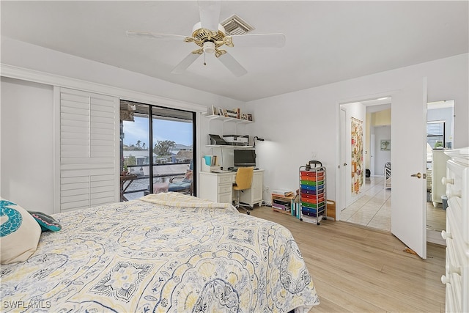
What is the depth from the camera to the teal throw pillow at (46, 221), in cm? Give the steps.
Opposite edges: (28, 210), (60, 229)
Physical size parallel to the image plane: about 24.1 cm
Size in the image = sqrt((60 - 28)^2 + (229 - 210)^2) = 37 px
Focal length: about 210 px
Depth = focal length * physical size / size in the image = 210 * 24.1 / 37 = 136.8 cm
